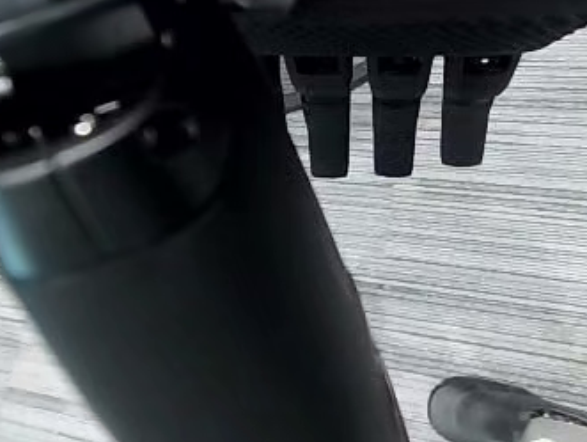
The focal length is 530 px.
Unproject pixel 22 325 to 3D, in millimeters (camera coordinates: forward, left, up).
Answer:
(786, 368, -140)

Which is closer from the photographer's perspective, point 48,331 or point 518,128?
point 48,331

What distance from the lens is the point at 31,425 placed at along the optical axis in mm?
753

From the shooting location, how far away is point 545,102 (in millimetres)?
584

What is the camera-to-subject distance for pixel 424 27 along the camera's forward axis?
0.07m

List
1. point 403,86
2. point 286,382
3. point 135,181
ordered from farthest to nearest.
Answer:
point 403,86
point 286,382
point 135,181

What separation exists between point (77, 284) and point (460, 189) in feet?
1.89

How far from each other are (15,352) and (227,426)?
79.4 centimetres

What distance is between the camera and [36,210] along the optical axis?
0.07m

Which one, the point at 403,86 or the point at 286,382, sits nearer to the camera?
the point at 286,382

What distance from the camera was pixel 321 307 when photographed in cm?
9.1

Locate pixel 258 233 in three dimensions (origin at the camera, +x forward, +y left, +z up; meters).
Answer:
(0.080, 0.005, -0.002)

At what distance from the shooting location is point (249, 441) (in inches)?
3.69

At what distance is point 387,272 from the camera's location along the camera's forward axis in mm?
621

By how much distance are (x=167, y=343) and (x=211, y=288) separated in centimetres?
1.1

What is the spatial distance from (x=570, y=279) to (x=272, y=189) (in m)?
0.56

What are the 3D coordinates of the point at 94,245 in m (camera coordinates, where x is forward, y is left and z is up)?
(0.072, 0.025, -0.003)

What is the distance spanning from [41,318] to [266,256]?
0.03 meters

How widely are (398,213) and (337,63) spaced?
0.51 metres

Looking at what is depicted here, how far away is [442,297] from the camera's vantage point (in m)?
0.59

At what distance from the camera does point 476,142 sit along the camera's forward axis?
13.8cm

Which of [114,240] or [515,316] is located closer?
[114,240]

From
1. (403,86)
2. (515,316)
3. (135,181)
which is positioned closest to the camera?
(135,181)
